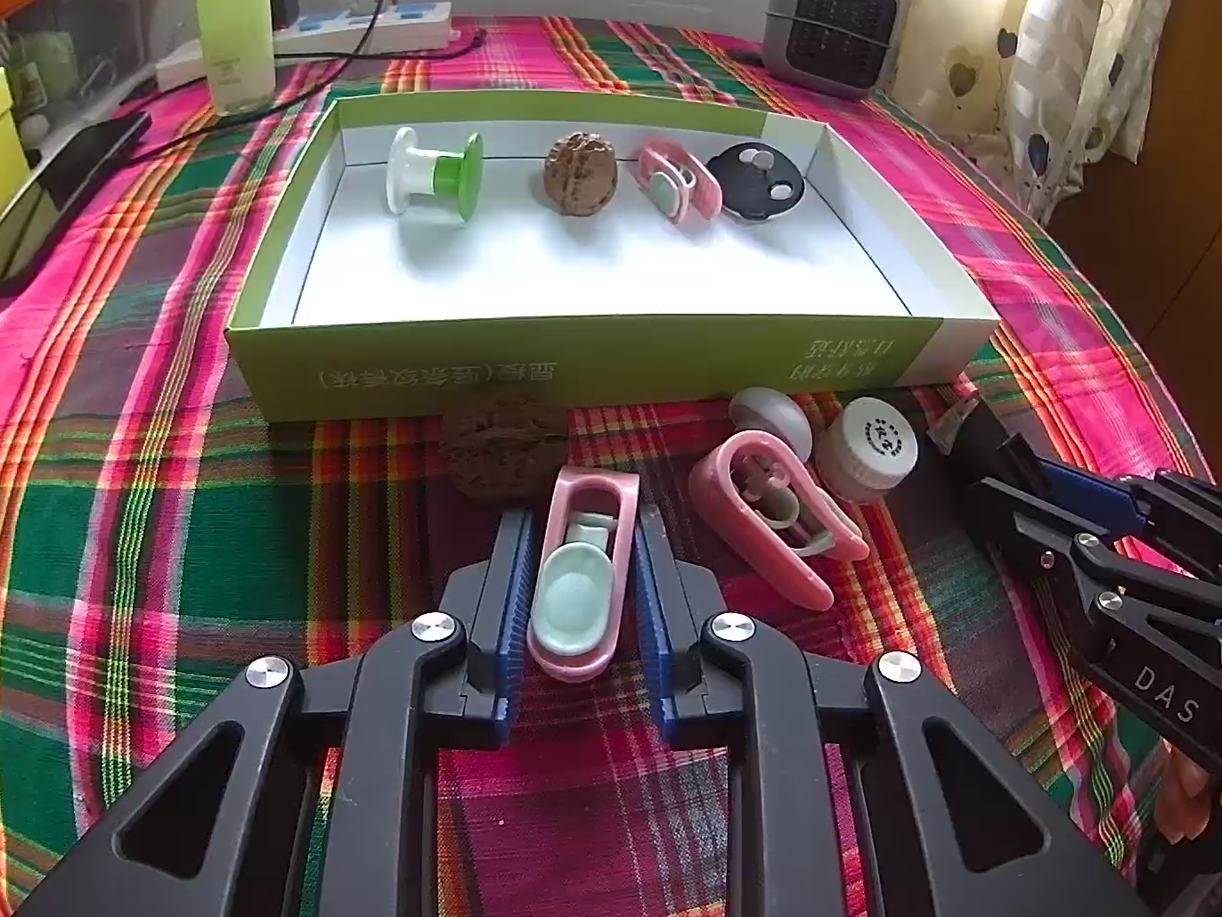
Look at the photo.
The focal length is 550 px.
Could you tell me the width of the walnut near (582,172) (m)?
around 0.03 m
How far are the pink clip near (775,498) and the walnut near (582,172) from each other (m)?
around 0.14 m
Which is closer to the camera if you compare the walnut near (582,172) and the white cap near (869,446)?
the white cap
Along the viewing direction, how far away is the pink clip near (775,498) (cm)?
around 13 cm
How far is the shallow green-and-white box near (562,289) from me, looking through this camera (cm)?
around 19 cm
